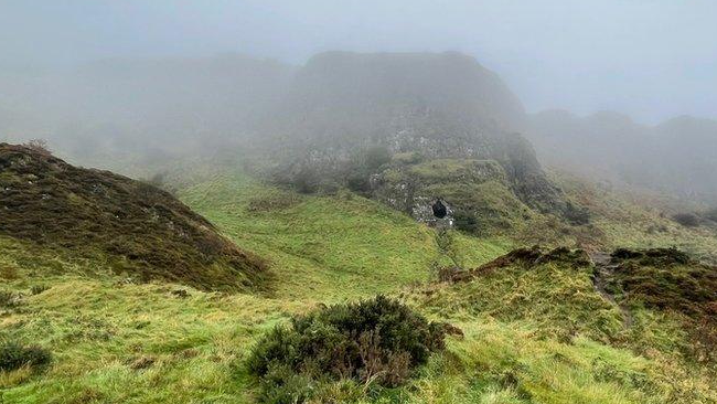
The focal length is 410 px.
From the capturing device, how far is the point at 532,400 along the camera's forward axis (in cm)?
743

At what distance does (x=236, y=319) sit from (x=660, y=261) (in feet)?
78.1

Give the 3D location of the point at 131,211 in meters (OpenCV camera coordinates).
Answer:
(-17.56, 0.97, 33.78)

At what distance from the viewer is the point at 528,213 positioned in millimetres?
65407

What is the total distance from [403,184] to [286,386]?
2495 inches

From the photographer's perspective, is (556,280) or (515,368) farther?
(556,280)

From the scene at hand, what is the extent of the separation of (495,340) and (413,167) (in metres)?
66.2

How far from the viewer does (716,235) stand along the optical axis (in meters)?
70.9

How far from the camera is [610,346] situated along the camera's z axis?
14180mm

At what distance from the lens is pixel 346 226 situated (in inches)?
2171

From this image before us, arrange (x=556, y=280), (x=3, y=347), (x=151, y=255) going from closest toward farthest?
(x=3, y=347), (x=556, y=280), (x=151, y=255)

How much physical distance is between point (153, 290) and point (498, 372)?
16454 mm

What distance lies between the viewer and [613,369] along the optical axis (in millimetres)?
10485

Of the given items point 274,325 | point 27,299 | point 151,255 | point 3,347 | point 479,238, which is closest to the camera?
point 3,347

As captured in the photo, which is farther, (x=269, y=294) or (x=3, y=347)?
(x=269, y=294)

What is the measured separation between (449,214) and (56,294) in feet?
164

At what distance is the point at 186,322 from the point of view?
12927mm

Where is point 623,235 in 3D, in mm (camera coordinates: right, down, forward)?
(43996, 5779, 65250)

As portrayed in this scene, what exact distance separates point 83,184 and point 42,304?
21.5 m

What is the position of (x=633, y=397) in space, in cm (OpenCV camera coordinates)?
(619, 441, 852)

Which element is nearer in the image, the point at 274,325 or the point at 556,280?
the point at 274,325

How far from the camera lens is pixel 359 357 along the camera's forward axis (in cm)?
811

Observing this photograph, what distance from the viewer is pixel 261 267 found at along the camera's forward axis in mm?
37005
